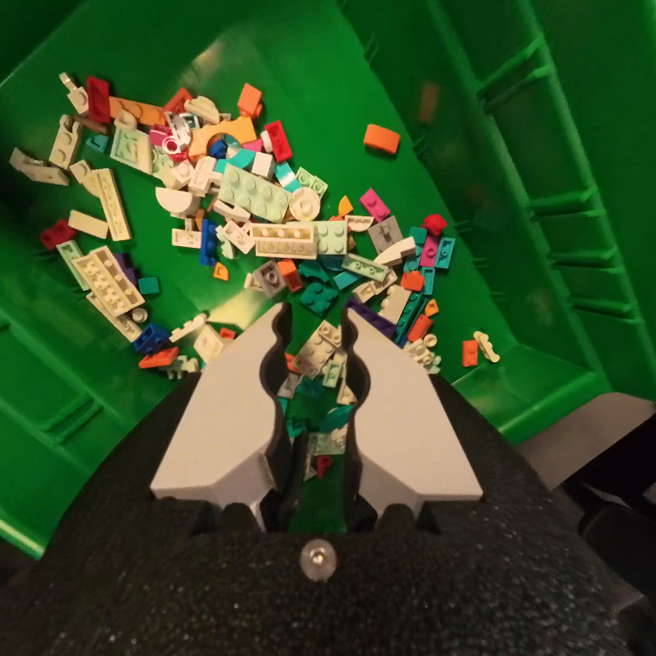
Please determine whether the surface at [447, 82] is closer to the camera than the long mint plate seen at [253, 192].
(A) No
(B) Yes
B

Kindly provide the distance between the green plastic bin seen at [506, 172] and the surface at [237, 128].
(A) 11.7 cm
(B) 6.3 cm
A

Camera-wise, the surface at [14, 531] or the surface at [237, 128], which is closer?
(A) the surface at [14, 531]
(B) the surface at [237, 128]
A

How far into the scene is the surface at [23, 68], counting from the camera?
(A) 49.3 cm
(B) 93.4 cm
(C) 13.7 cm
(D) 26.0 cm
C

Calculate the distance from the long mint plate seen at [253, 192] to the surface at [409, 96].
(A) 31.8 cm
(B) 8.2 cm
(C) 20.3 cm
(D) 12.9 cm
B

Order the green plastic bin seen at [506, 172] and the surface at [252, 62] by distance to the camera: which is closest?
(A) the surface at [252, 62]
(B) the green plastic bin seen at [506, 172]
B

